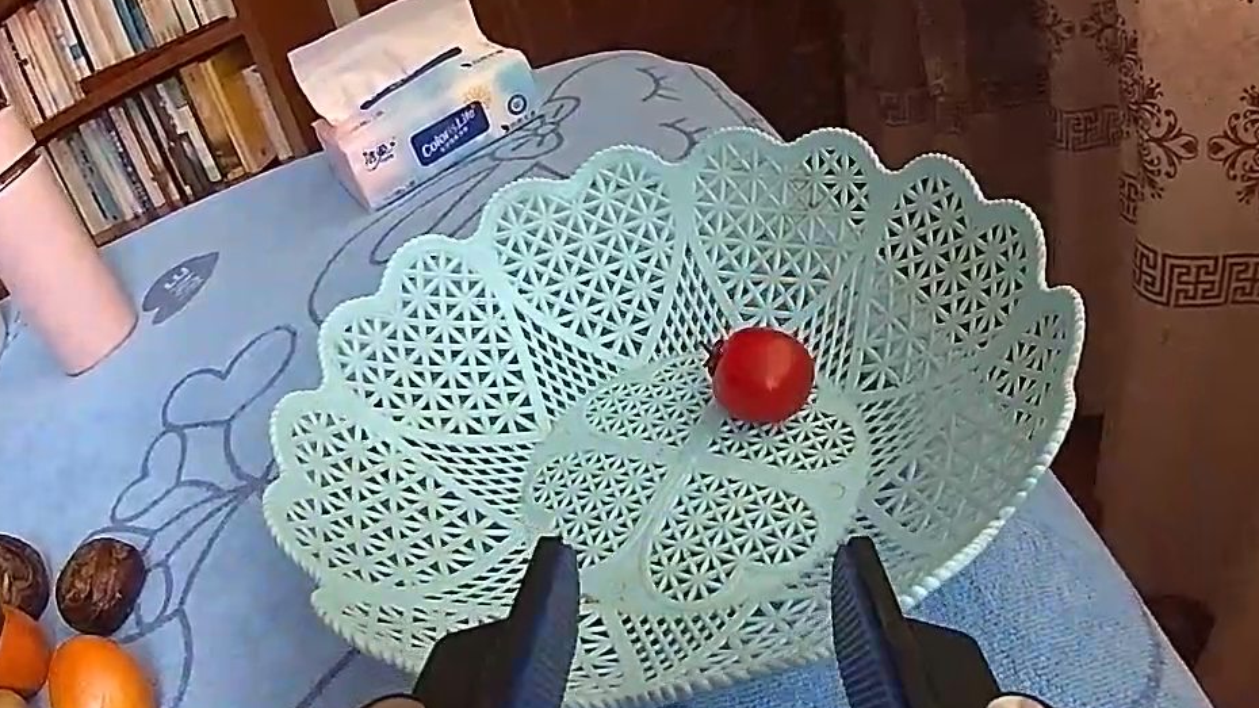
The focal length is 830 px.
If a wiper moved leftward across the whole photo, which would it pass later, the tomato located at (762, 367) or the orange located at (100, 692)?
1: the orange 2: the tomato
1
Sweeping a ruler's edge top-to-bottom across the picture, which object does it meet first, the tomato located at (762, 367) or the orange located at (100, 692)?
1: the orange 2: the tomato
2
A cursor meant for the orange located at (100, 692) was placed on the tomato located at (762, 367) by mistake. Which direction, as seen in this photo, corrects it: right or left?
1: right 2: left
2
